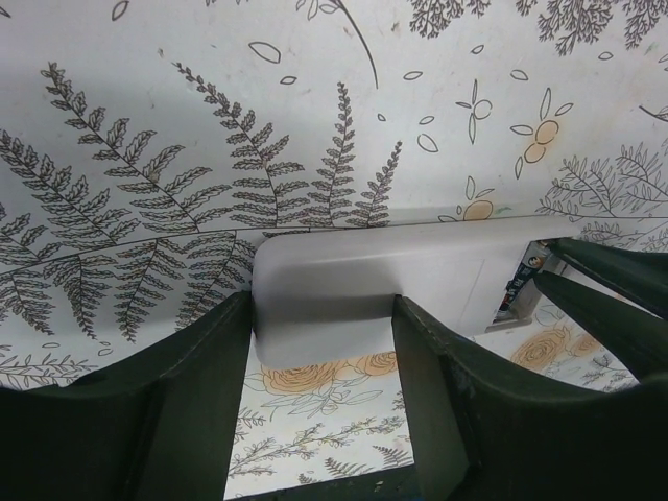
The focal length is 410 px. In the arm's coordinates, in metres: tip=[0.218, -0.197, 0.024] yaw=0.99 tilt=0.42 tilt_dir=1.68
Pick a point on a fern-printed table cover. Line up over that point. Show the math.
Fern-printed table cover: pixel (177, 133)
Where the gripper would land: (322, 303)
Offset right in the image ≈ -0.038 m
Offset up in the image ≈ 0.064 m
Image right, in the arm's axes = (cos(yaw), sin(yaw)) = (cos(0.99), sin(0.99)) = (0.549, 0.836)
Image up, in the arm's axes = (-sin(yaw), cos(yaw)) = (-0.836, 0.549)
Move = offset right × image right + offset up × image up = -0.038 × (0.549, 0.836) + 0.064 × (-0.836, 0.549) = (-0.074, 0.003) m
New position = tip + move = (0.218, -0.197) + (-0.074, 0.003) = (0.144, -0.194) m
Length of the move = √((-0.074)² + 0.003²) = 0.074 m
Lined up before moving (within 0.02 m)? 0.074 ≥ 0.02, so no
